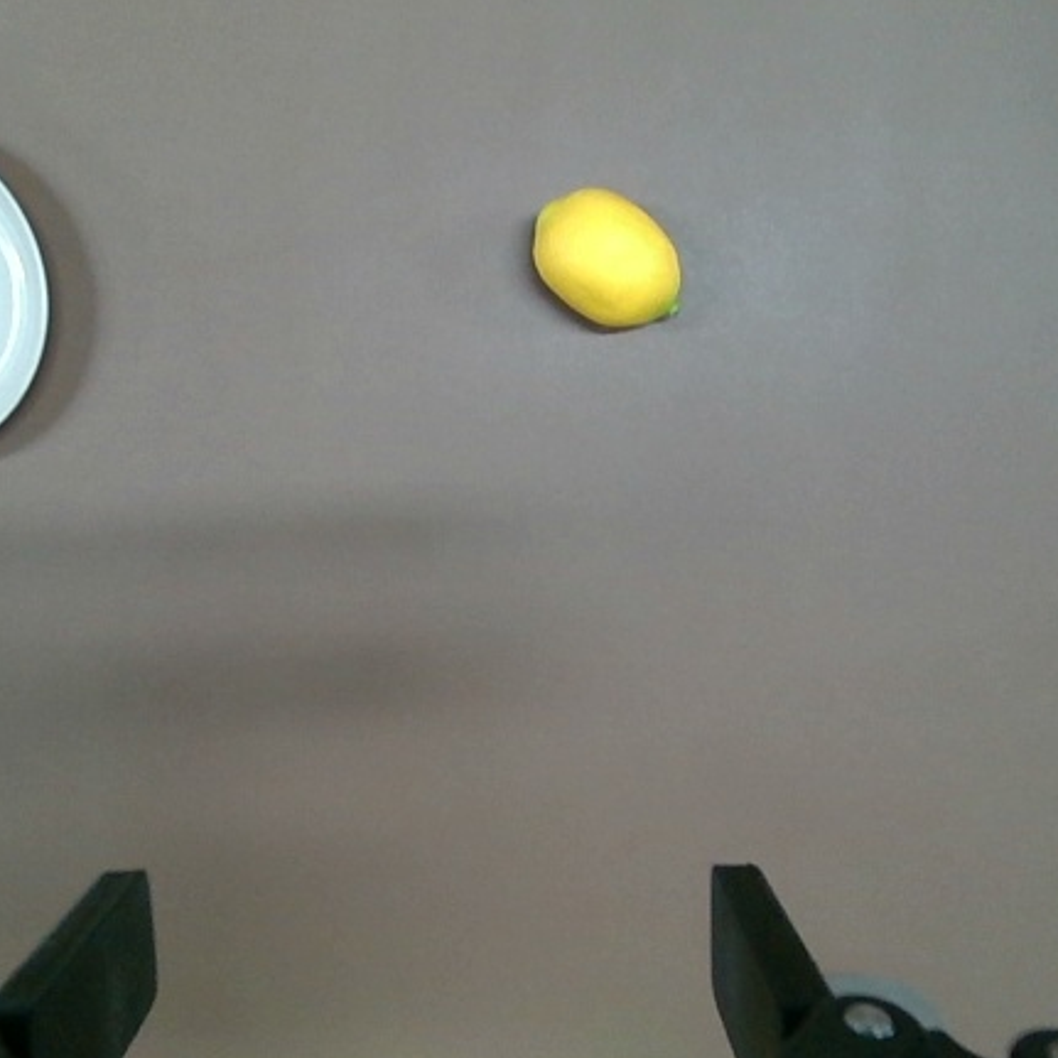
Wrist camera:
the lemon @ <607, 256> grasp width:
9.1 centimeters
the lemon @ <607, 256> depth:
51.0 centimeters
